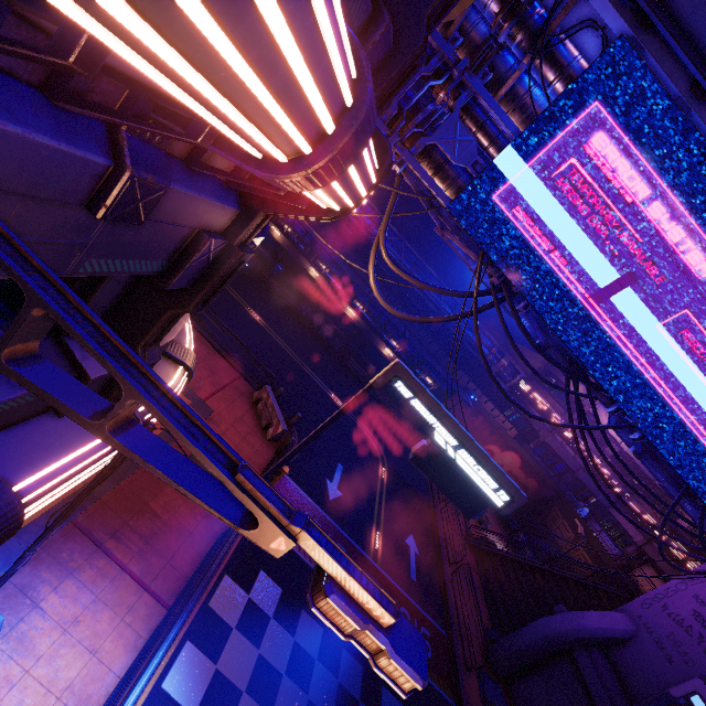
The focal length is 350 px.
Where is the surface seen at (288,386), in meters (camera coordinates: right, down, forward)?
(-3.70, 1.93, 20.25)

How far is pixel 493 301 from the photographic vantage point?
34.3 feet

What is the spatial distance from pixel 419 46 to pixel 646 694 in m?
20.8

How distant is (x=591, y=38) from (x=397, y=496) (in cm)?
2067

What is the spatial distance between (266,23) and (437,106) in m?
10.2

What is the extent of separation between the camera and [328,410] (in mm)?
22016

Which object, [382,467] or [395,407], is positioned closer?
[382,467]

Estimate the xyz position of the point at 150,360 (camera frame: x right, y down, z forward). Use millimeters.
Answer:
(-2654, 94, 4629)

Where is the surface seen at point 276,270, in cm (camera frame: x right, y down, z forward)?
(-642, -689, 2958)

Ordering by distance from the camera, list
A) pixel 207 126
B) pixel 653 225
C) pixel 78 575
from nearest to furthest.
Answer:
pixel 207 126 → pixel 78 575 → pixel 653 225

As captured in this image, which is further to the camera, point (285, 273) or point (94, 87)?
point (285, 273)

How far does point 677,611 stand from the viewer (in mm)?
14102

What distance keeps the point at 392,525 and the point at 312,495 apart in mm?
5742

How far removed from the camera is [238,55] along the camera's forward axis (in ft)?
3.54

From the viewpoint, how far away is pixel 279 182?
2.18 metres

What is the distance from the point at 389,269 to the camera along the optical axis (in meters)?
31.7

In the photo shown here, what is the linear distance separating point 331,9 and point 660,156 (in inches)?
364

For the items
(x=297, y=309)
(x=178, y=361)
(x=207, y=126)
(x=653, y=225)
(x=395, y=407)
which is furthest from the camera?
(x=395, y=407)

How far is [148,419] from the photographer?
539 centimetres

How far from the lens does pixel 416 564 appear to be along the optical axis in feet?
57.8

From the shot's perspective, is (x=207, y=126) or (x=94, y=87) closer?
(x=207, y=126)

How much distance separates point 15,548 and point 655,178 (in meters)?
15.0

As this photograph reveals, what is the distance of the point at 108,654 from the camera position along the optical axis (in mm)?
6809
